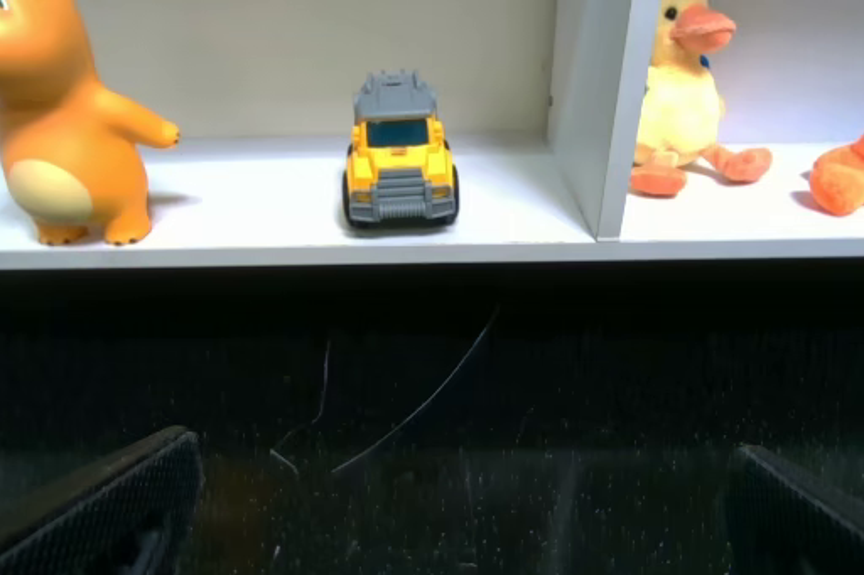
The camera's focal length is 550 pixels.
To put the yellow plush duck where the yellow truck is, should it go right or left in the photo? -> Left.
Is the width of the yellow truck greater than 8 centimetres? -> Nope.
